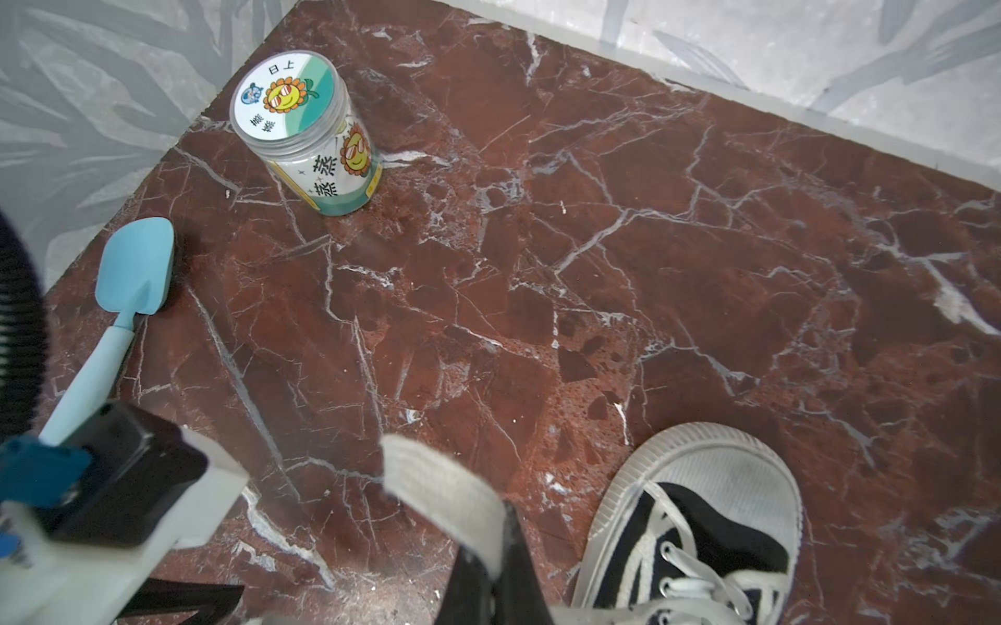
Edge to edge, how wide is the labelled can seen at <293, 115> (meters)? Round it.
0.08 meters
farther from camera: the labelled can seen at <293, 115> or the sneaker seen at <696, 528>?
the labelled can
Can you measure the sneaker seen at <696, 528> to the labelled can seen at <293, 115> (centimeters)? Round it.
36 centimeters
